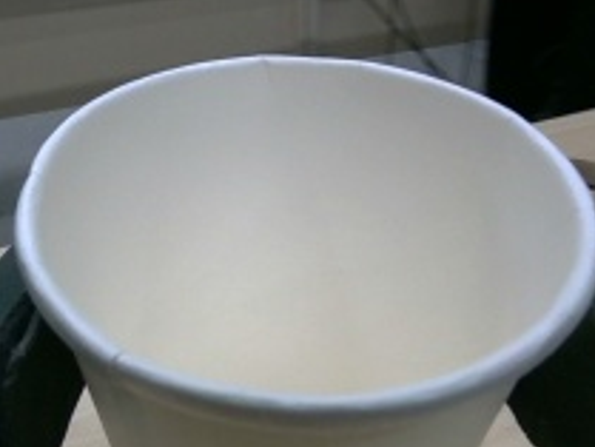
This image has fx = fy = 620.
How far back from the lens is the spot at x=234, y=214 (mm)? About 104 mm.
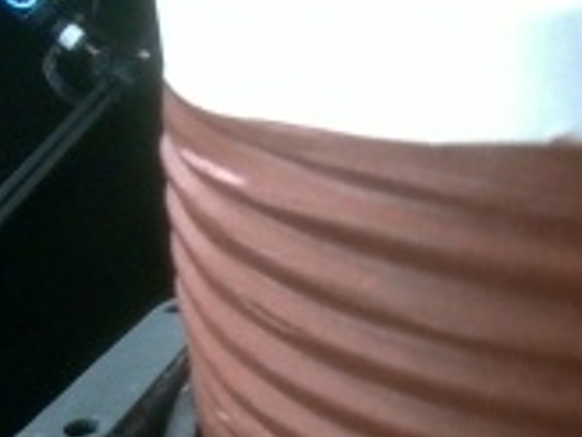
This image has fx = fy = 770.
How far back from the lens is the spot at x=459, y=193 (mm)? About 45 mm.
